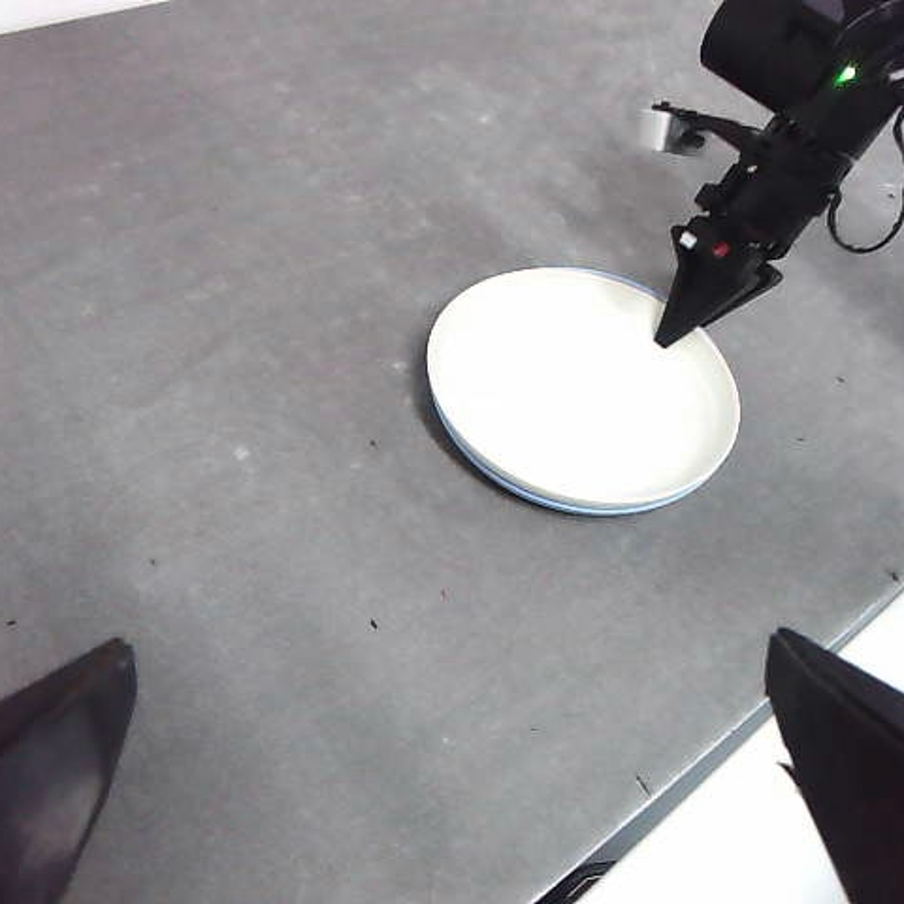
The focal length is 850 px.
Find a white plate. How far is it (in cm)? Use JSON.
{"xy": [560, 394], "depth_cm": 56.3}
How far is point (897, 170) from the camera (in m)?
0.80
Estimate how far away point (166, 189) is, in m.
0.64
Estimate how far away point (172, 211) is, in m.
0.63
